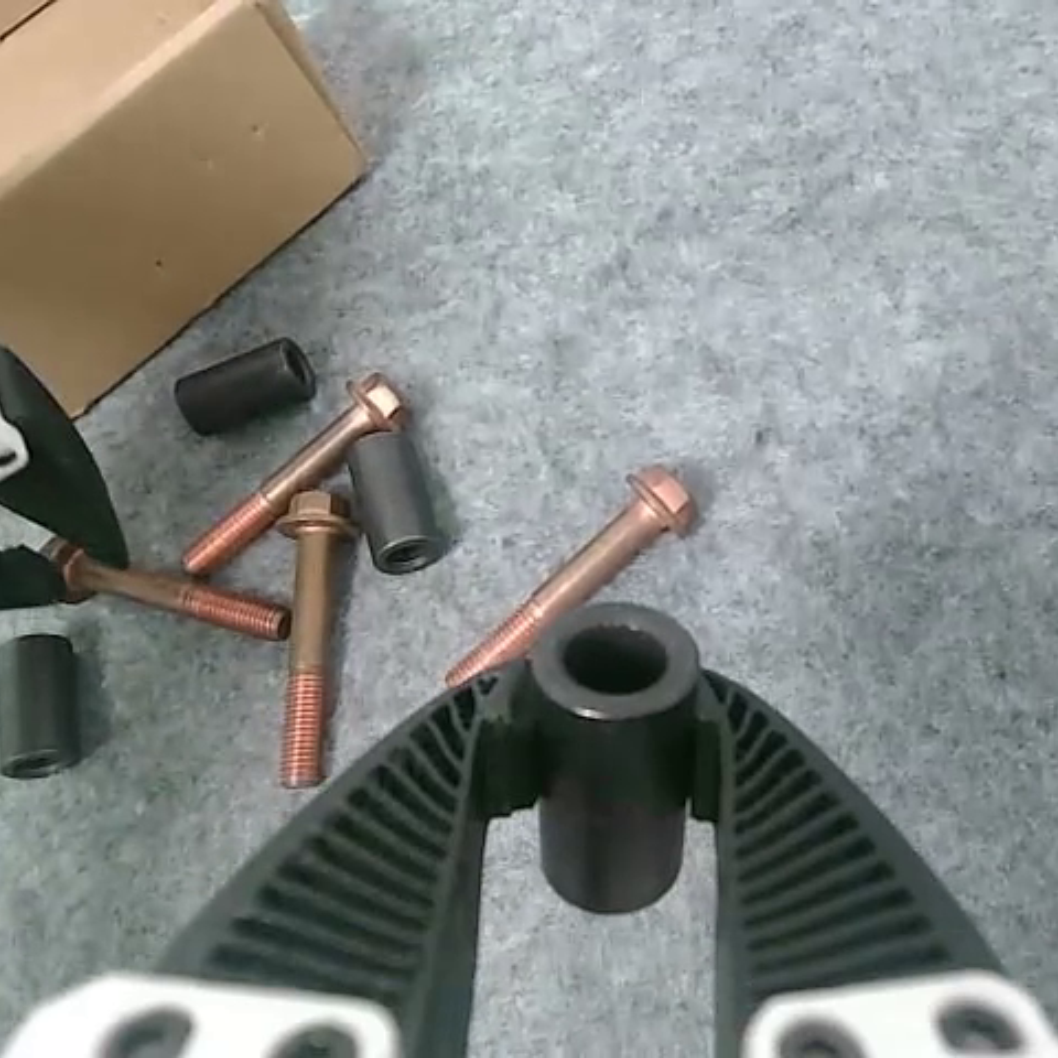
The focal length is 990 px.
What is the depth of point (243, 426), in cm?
29.2
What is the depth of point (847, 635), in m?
0.23
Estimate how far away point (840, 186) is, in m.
0.28
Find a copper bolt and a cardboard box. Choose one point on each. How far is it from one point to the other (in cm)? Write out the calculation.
Copper bolt: at (375, 408), depth ≈ 26.6 cm
Cardboard box: at (142, 144), depth ≈ 26.3 cm
Difference in the image plane ≈ 9.2 cm
Depth difference = 26.6 - 26.3 = 0.3 cm
Total distance = sqrt(difference in the image plane^2 + depth difference^2) = sqrt(9.2^2 + 0.3^2) = 9.2 cm
